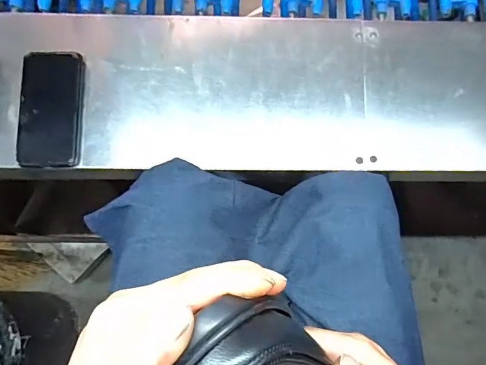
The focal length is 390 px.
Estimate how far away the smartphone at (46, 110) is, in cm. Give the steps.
Edges: (54, 52), (46, 168)
True span parallel to the image plane ~ 15.9 cm
Apparent span = sqrt((54 - 46)**2 + (168 - 52)**2) = 116 px
Depth = focal length * true span / apparent span = 390 * 15.9 / 116 = 53.5 cm
